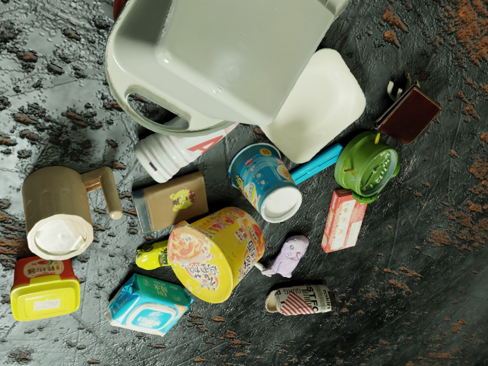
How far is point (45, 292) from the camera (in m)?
0.662
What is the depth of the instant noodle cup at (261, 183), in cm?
75.2
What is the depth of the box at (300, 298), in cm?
104.3
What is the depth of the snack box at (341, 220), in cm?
96.1
